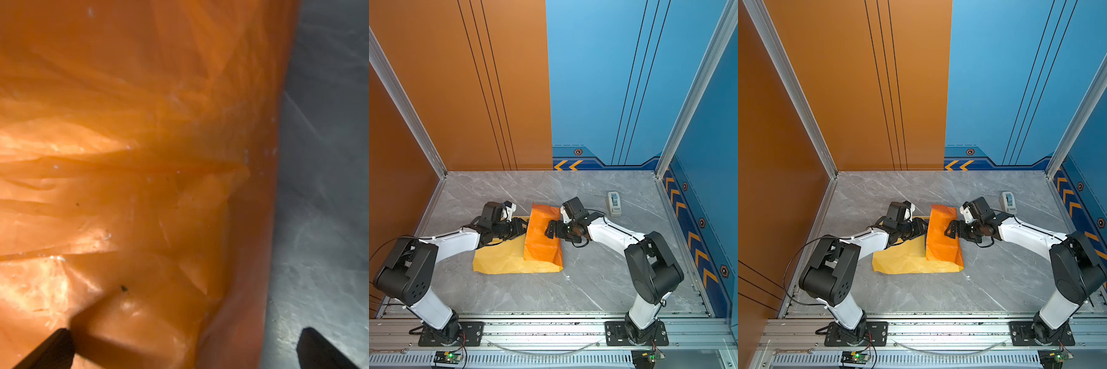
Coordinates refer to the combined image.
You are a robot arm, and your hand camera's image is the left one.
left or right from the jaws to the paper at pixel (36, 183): Left
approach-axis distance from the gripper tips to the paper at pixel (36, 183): 1 centimeter
